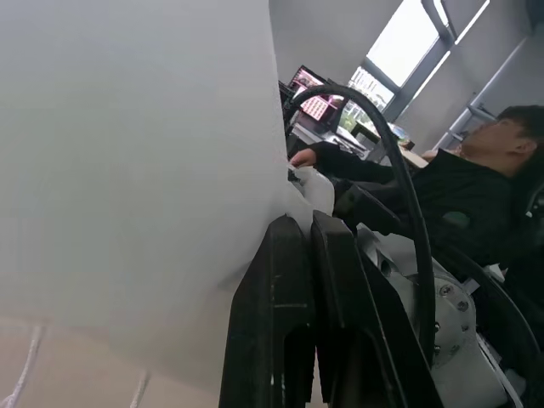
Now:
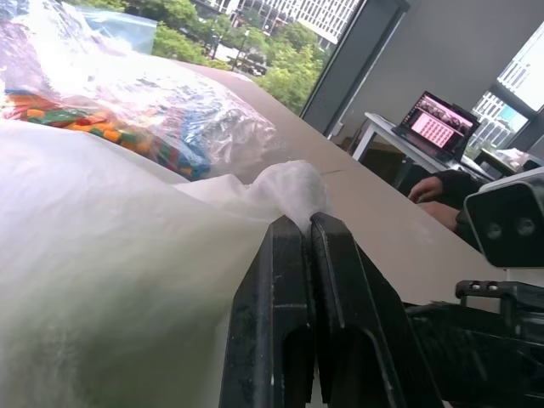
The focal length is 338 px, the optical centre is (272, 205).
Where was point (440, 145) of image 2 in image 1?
[317, 118]
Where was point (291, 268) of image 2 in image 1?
on the gripper
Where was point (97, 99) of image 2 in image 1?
out of view
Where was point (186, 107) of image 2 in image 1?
out of view
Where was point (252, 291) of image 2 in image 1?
on the gripper
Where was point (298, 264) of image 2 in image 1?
on the gripper
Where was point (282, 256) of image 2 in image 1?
on the gripper
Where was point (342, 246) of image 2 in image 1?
on the gripper
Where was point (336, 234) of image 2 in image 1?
on the gripper
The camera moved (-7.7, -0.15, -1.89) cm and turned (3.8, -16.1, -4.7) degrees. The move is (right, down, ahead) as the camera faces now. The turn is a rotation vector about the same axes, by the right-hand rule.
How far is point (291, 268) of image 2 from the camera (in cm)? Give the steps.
Match in image 1: it moves with the camera, so can't triangulate
Estimated depth ≈ 6.9 cm
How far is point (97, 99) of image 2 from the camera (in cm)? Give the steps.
Match in image 1: out of view, so can't triangulate
Estimated depth ≈ 26.0 cm
